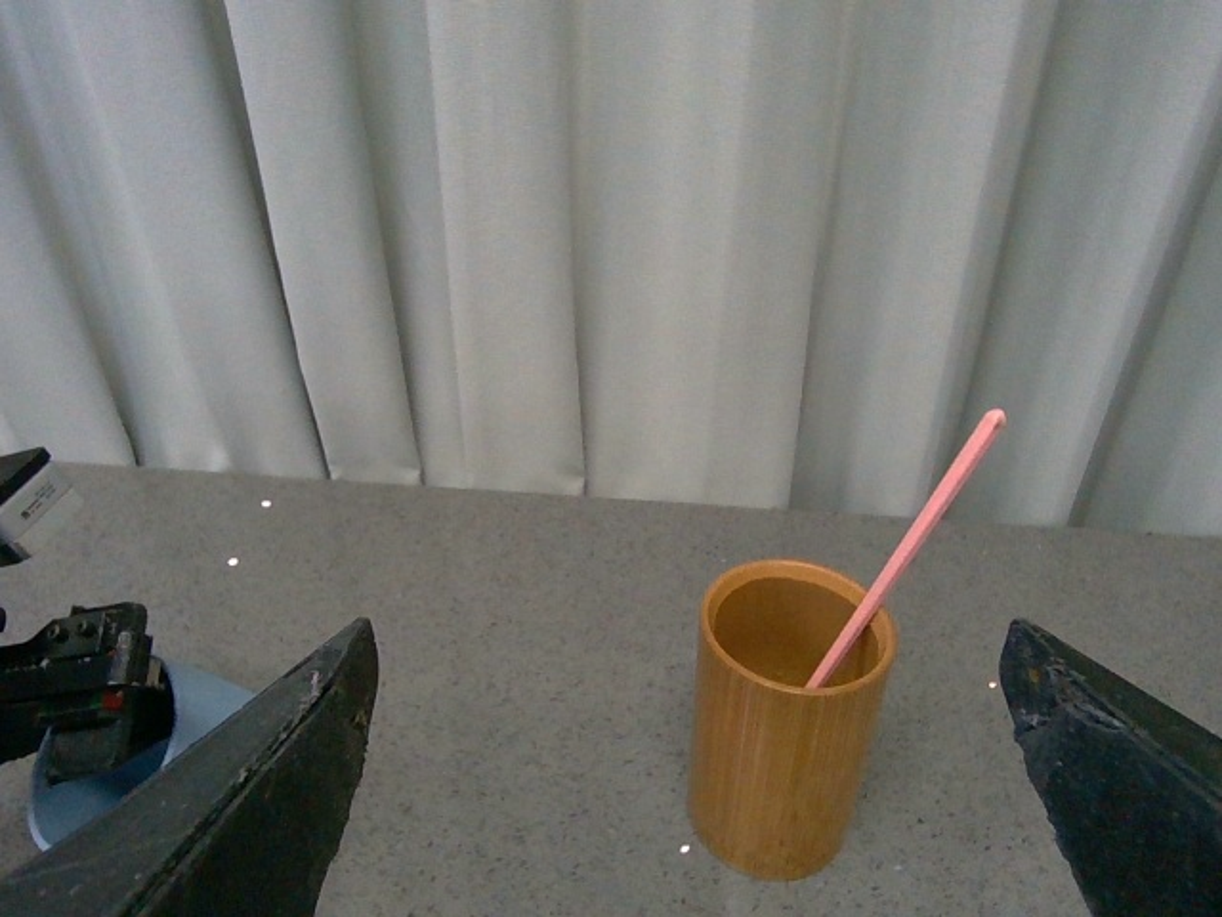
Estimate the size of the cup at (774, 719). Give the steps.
True size ≈ 14.7 cm
Edges: (735, 865), (816, 566)
Size in the image = √((816 - 735)² + (865 - 566)²) = 310 px
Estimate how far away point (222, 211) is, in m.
0.538
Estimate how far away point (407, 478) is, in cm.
65.7
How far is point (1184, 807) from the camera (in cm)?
7.2
